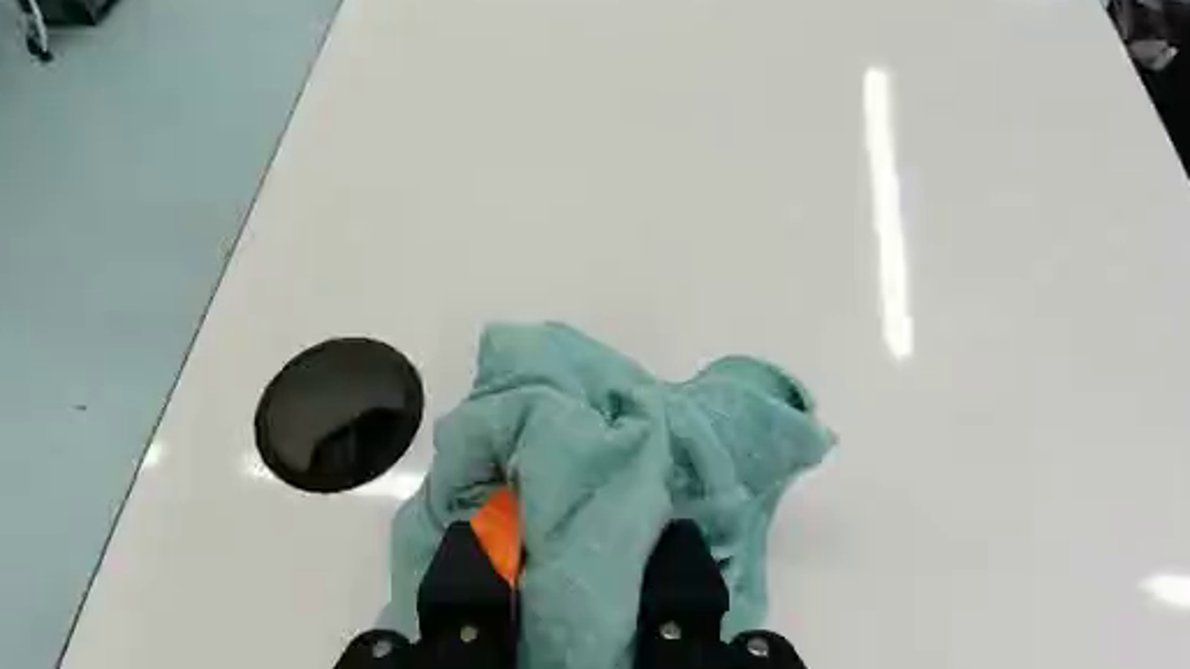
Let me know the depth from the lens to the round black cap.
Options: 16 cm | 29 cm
29 cm
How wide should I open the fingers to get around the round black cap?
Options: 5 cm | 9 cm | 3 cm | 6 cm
9 cm
